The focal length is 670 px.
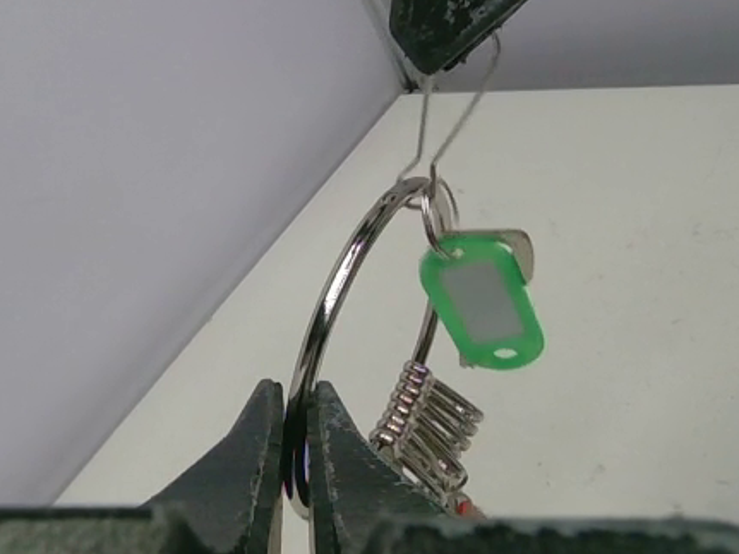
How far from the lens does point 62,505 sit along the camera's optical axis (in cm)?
65.4

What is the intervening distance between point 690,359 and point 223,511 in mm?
468

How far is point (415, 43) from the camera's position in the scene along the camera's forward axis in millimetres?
129

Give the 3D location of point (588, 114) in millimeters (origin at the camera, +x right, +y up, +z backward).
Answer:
(221, 164, -715)

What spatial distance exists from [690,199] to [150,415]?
547 millimetres

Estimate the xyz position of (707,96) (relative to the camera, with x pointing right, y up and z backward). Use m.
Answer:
(0.308, 0.164, -0.656)

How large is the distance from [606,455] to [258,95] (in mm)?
559

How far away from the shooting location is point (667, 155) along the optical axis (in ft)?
2.051

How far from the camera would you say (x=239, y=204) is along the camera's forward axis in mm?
804

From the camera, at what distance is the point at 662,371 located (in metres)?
0.480

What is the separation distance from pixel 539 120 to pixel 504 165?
0.231 ft

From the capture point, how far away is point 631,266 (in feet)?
1.820

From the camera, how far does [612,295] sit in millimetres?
544

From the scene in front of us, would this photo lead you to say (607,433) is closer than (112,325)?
Yes

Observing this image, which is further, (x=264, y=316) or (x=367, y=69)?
(x=367, y=69)

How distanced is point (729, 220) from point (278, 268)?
1.449 ft

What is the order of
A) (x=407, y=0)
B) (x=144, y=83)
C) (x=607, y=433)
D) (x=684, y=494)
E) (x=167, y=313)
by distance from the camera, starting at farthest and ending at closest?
(x=167, y=313) > (x=144, y=83) > (x=607, y=433) > (x=684, y=494) > (x=407, y=0)

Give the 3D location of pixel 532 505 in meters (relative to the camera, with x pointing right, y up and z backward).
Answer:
(0.108, -0.152, -0.452)

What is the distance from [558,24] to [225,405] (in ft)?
1.814

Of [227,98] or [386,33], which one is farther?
[386,33]

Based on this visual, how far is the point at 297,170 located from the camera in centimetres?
85.8

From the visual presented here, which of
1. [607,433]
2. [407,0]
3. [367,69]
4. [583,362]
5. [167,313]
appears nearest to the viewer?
[407,0]

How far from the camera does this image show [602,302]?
0.543 m
